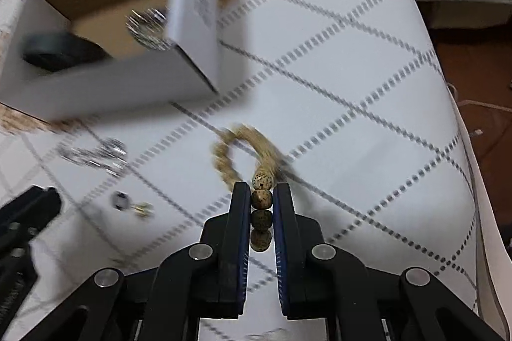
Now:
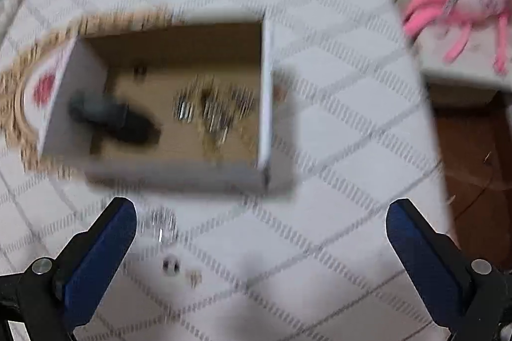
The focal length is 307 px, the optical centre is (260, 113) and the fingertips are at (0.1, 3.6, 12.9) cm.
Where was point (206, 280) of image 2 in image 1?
[158, 213]
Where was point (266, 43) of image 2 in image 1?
out of view
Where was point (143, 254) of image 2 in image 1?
[95, 192]
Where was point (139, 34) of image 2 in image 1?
out of view
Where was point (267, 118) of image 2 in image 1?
out of view
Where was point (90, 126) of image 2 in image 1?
[48, 69]
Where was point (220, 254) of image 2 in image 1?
[172, 179]
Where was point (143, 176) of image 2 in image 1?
[88, 104]
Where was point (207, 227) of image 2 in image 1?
[157, 149]
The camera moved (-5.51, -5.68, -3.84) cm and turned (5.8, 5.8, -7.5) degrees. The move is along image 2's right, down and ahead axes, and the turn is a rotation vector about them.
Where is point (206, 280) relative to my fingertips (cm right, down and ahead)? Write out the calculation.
Same point in image 1: (158, 213)
Lens distortion: noticeable, but triangulation still works here
Without the rotation = (158, 213) rotated by (-5.8, -5.8, 7.5) degrees = (102, 236)
Shift in x = 102 − 206 = -104 px
Pixels from centre = 102 − 260 = -158 px
Depth = (focal length × move right − pixels from centre × move ahead) / shift = (307 × (-5.51) − (-158) × (-3.84)) / (-104) = (-1691.57 − 606.72) / (-104) = -2298.29 / (-104) = 22.1 cm
Right of the camera ≈ -4.5 cm
Down from the camera ≈ 13.7 cm
From the fingertips = (right, down, depth) − fingertips = (-4.5, 13.7, 22.1) − (0.1, 3.6, 12.9) = (-4.6, 10.1, 9.2) cm
Would closing now pinch that exact spot? no
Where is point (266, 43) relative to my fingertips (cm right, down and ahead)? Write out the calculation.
Same point in image 1: out of view, so can't triangulate
Depth by eye ≈ 21.8 cm
Right of the camera = (x − centre x) × depth / focal length = (266 − 260) × 21.8 / 307 = 0.4 cm
Down from the camera = (y − centre y) × depth / focal length = (43 − 113) × 21.8 / 307 = -5.0 cm
From the fingertips = (right, down, depth) − fingertips = (0.4, -5.0, 21.8) − (0.1, 3.6, 12.9) = (0.3, -8.6, 8.9) cm
Would closing now pinch that exact spot? no
